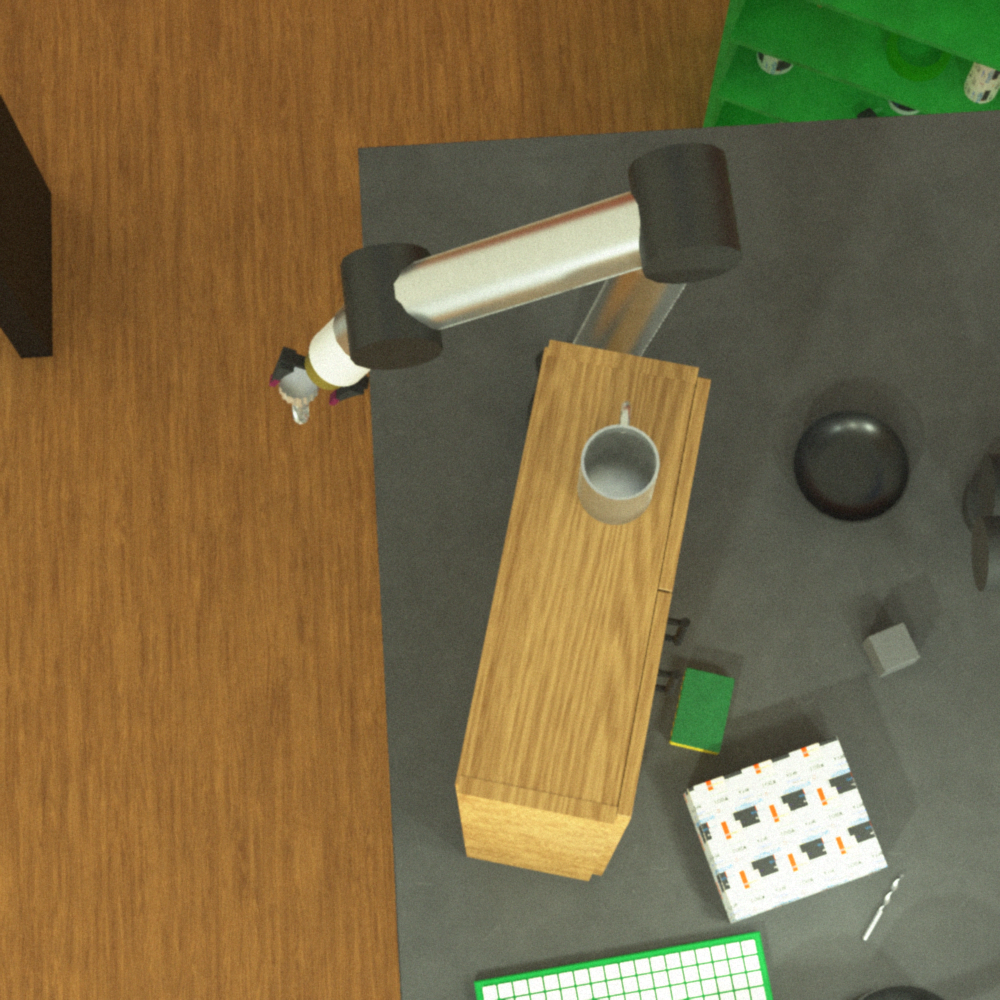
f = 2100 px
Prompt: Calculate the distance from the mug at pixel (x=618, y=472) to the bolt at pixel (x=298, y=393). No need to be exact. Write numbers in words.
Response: Fifty-two centimetres

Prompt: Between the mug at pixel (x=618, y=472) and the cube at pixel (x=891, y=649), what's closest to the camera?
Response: The mug

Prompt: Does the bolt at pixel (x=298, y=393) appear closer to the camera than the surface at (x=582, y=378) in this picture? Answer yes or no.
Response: No

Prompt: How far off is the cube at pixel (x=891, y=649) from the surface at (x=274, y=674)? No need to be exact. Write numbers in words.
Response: One hundred twenty-eight centimetres

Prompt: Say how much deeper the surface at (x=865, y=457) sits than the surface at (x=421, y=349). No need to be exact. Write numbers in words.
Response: Forty-seven centimetres

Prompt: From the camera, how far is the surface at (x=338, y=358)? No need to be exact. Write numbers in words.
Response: Two hundred thirty-seven centimetres

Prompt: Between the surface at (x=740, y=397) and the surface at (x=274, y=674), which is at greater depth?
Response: The surface at (x=274, y=674)

